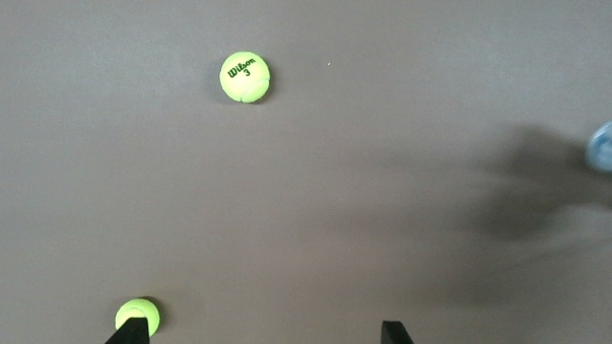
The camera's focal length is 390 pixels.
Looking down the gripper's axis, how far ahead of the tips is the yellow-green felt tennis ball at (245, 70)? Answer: 14.9 inches
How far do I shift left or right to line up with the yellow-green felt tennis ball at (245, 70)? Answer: left by 2.0 inches
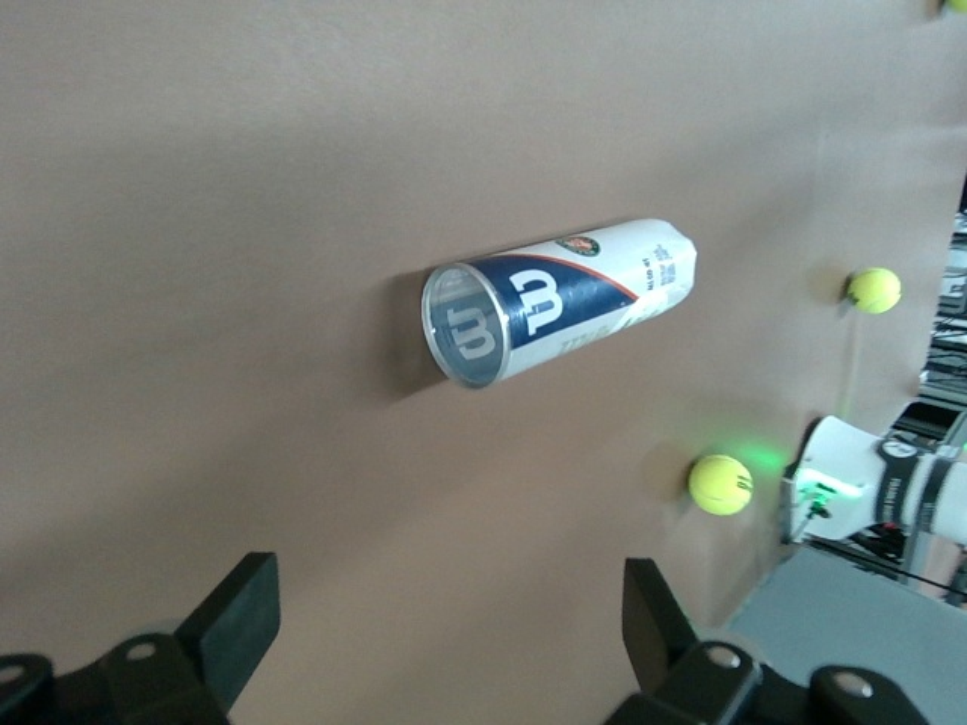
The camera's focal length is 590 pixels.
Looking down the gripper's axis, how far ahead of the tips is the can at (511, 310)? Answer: 6.4 inches
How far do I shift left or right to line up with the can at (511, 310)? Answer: right by 0.9 inches
